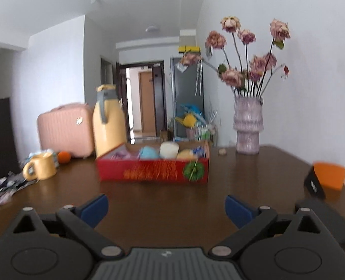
**Question:** Along the optical axis, what's the offset from the box @ (152, 171) to the spot at pixel (266, 124)?
**Answer:** 48 cm

**Question:** dist the box @ (152, 171) to the spot at pixel (148, 57)?
**Answer:** 490 cm

**Question:** Need depth of the spot at pixel (107, 15) from the camera.
**Answer:** 276 cm

**Question:** the spot at pixel (229, 208) further from lens than the spot at pixel (200, 95)
**Answer:** no

**Question:** What's the distance to the spot at pixel (62, 61) from the camera position?
**Answer:** 269 cm

